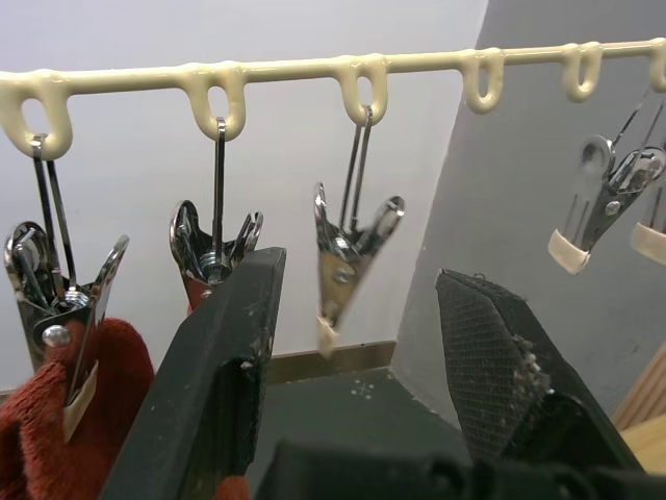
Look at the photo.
Depth comparison of the spot at pixel (265, 298) and the spot at pixel (590, 83): the farther is the spot at pixel (590, 83).
Measured in 3D, the distance from the spot at pixel (227, 265) to the spot at pixel (590, 83) is nineteen centimetres.
From the look of it, the spot at pixel (354, 77) is seventeen centimetres from the camera.
distance from the spot at pixel (241, 375) to the spot at pixel (562, 413) is roughly five centimetres
